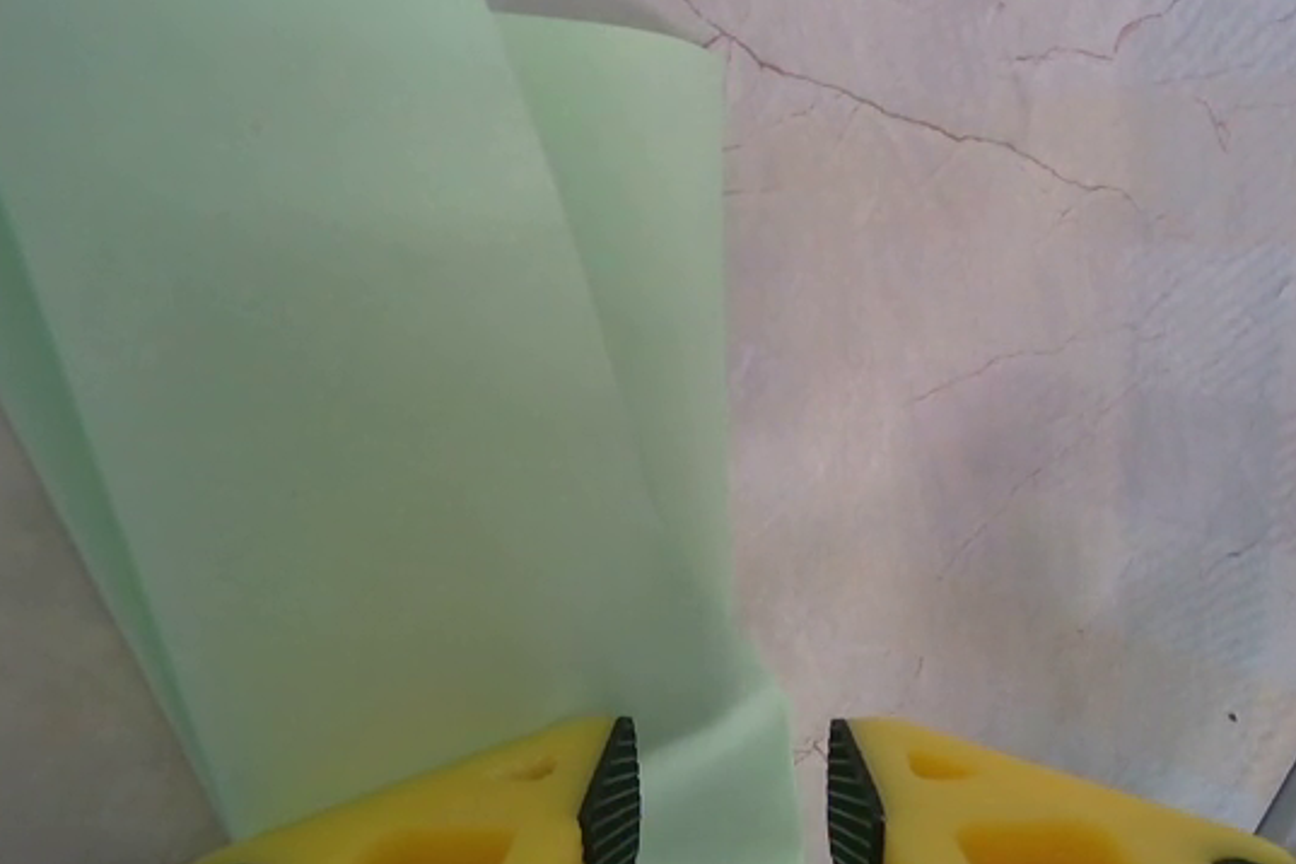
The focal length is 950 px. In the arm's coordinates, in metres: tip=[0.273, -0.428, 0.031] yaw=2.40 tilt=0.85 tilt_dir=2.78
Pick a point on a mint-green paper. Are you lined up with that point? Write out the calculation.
Mint-green paper: pixel (394, 505)
Going straight down, the gripper lands at: (648, 724)
Gap right in the image ≈ -0.027 m
Gap up in the image ≈ 0.029 m
Image right, in the arm's axes = (cos(yaw), sin(yaw)) = (cos(2.40), sin(2.40)) = (-0.737, 0.675)
Image up, in the arm's axes = (-sin(yaw), cos(yaw)) = (-0.675, -0.737)
Move = gap right · image right + gap up · image up = -0.027 · (-0.737, 0.675) + 0.029 · (-0.675, -0.737) = (0.000, -0.040) m
Goal = tip + move = (0.273, -0.428) + (0.000, -0.040) = (0.273, -0.468) m
Distance to move = √(0.000² + (-0.040)²) = 0.040 m
Lined up (within 0.02 m)? 0.040 ≥ 0.02, so no
